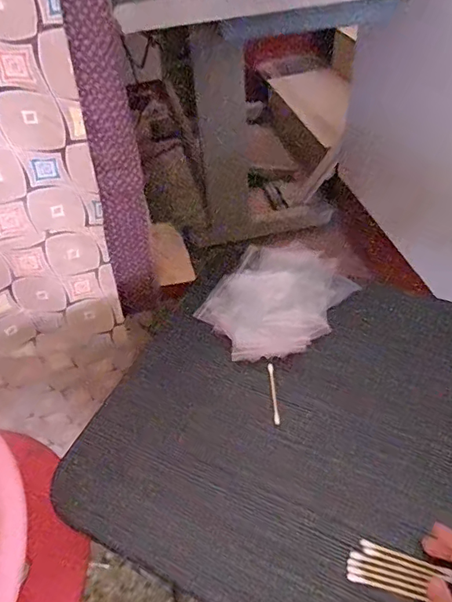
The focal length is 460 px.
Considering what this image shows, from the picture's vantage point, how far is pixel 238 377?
0.481m

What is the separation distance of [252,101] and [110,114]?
1.596m

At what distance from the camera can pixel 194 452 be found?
0.445 meters

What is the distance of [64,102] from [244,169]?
908 mm

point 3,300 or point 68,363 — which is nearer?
point 3,300

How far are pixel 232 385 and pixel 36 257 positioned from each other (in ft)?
0.922

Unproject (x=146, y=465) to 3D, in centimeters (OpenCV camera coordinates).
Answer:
(-7.6, 15.6, 43.4)

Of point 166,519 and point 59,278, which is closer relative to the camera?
point 166,519

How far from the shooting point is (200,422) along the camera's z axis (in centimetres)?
45.8

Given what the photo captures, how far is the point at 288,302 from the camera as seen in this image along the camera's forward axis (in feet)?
1.760

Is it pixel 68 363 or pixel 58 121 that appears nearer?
pixel 58 121

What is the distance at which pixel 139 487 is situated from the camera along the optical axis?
42.3 centimetres

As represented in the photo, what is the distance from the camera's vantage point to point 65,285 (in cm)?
58.2

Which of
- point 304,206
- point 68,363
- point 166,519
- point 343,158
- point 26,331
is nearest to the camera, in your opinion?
point 166,519

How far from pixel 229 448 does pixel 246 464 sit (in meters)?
0.022

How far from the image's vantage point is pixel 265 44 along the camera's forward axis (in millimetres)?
1793

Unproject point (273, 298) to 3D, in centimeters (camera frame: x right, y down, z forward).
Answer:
(5.6, -0.2, 54.0)

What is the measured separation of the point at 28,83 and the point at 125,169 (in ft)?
0.429

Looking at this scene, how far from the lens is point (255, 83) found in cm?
187.3

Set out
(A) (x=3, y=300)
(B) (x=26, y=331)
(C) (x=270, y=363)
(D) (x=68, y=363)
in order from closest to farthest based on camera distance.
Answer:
(C) (x=270, y=363) → (A) (x=3, y=300) → (B) (x=26, y=331) → (D) (x=68, y=363)

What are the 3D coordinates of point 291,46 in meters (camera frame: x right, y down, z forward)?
(0.253, -0.989, 1.771)

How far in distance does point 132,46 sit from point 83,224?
0.348 m

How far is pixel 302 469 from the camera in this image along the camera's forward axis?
17.09 inches
